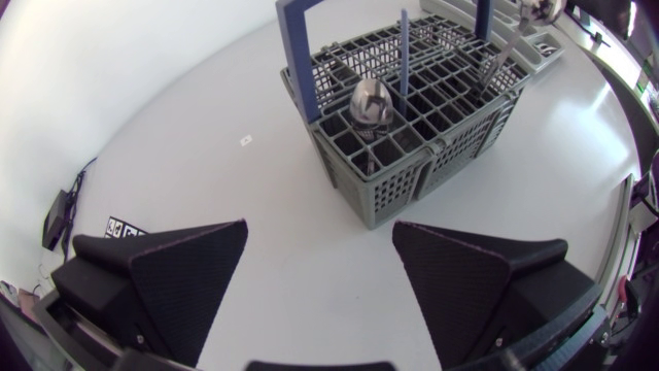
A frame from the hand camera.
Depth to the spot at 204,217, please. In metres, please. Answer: approx. 0.285 m
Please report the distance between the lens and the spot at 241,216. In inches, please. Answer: approx. 10.8 in
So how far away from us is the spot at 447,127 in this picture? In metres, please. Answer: approx. 0.145 m
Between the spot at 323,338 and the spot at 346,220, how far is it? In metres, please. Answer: approx. 0.129 m
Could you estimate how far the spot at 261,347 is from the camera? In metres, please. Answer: approx. 0.189 m
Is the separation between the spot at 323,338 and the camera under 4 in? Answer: no
